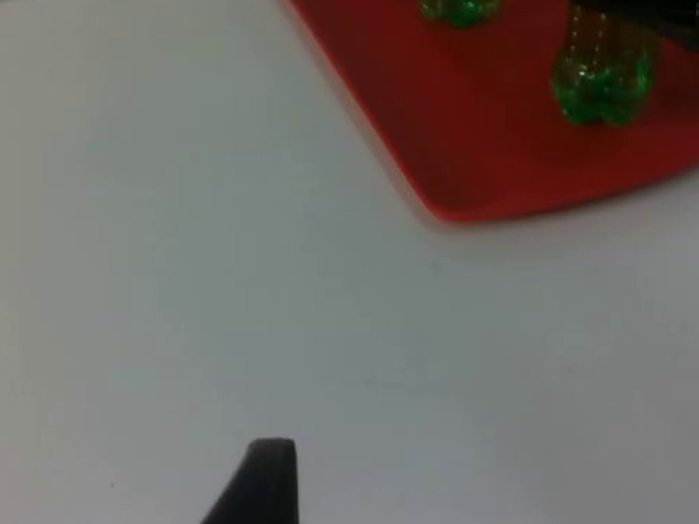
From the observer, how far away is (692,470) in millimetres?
427

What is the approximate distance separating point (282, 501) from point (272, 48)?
58.5cm

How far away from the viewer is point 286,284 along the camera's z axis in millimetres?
506

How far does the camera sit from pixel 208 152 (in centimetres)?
58.1

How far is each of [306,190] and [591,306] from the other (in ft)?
0.615

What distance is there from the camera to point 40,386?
46.9 centimetres

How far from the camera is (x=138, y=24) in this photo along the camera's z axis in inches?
26.63

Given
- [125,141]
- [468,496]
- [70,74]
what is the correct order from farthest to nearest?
[70,74], [125,141], [468,496]

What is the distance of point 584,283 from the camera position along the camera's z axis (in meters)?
0.500

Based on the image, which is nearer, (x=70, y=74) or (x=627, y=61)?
(x=627, y=61)

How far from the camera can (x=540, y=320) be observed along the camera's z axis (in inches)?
19.07

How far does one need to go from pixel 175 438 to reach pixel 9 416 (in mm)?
91

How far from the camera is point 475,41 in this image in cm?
63.8

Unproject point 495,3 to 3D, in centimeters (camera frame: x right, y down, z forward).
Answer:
(10.7, -19.0, 64.8)

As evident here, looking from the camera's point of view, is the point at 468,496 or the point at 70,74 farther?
the point at 70,74

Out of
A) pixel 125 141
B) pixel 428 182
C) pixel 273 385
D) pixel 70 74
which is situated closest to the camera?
pixel 273 385

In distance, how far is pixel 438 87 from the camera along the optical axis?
0.609 m

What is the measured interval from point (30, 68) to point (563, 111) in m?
0.386

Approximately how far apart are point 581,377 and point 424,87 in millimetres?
244

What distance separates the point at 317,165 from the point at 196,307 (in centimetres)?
13.2

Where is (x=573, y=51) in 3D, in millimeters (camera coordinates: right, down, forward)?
(140, -132, 555)

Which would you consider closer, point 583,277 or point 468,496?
point 468,496

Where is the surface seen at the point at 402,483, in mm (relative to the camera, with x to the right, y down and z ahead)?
(26, 108, 426)
